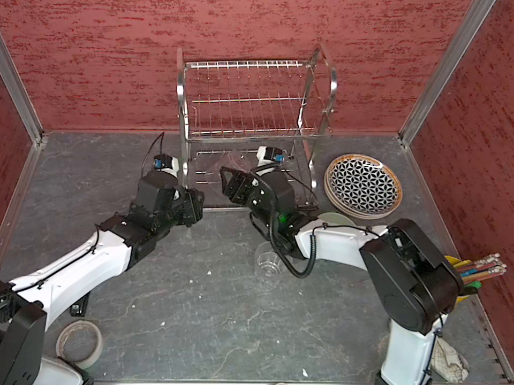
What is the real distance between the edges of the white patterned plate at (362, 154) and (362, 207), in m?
0.162
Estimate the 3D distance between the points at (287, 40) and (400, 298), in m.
0.710
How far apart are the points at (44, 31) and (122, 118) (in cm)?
34.0
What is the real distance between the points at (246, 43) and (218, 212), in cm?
45.0
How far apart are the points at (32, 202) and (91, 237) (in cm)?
57.0
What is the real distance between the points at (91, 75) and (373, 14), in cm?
75.9
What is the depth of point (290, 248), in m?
0.731
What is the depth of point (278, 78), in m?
1.122
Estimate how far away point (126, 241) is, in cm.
60.4
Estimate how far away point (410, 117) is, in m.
1.199
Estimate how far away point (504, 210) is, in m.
0.878
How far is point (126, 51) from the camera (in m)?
1.033
